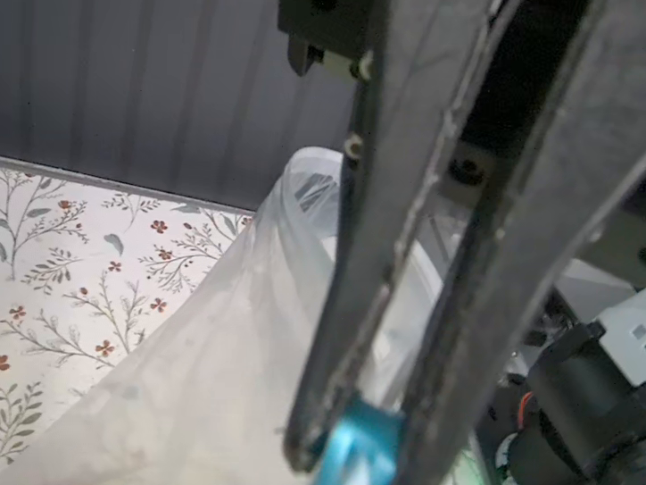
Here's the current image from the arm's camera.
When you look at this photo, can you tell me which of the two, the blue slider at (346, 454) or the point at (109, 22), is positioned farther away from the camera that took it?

The point at (109, 22).

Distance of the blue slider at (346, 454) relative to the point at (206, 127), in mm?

590 millimeters.

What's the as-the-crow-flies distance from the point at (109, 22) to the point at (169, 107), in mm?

104 millimeters.

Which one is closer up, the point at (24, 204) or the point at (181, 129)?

The point at (24, 204).

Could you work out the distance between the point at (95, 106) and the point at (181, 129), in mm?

95 millimeters.

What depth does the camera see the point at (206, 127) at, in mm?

635 millimeters.

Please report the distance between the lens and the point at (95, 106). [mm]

603 millimeters.

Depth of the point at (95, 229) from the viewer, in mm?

547 millimeters.

